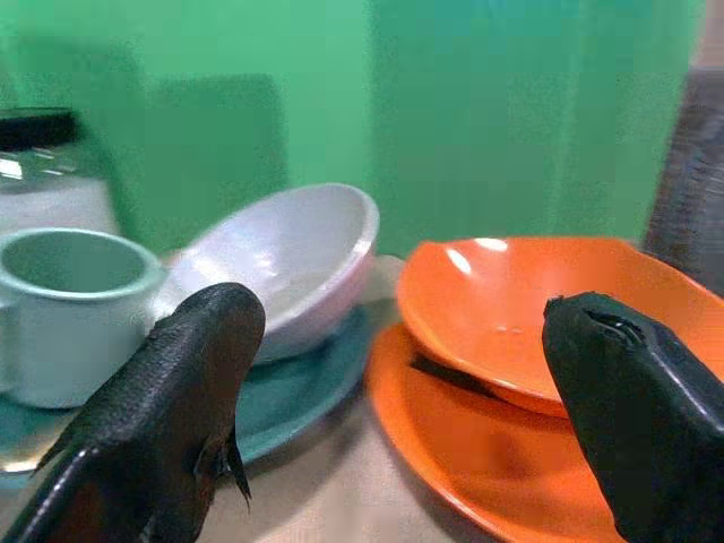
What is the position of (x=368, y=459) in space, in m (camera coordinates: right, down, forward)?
(0.002, 0.086, 0.211)

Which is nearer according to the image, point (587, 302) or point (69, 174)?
point (587, 302)

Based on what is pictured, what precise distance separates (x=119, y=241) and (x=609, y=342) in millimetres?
263

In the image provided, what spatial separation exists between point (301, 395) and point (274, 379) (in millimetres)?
25

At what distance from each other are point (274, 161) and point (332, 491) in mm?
275

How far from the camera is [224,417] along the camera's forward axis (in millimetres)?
80

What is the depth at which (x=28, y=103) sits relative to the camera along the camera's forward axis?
39.5 cm

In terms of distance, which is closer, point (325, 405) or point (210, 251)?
point (325, 405)

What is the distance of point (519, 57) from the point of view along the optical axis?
13.11 inches

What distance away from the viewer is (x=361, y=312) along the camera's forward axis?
0.276 metres

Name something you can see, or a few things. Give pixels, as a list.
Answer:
- orange bowl (537,308)

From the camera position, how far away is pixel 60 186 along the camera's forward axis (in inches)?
13.87

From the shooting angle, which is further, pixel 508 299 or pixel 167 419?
pixel 508 299

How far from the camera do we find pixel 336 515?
7.40 inches

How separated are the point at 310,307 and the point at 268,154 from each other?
215mm

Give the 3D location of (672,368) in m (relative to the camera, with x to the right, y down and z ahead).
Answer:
(0.044, 0.013, 0.064)

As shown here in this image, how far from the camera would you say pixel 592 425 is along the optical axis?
8.0cm

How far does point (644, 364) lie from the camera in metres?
0.066
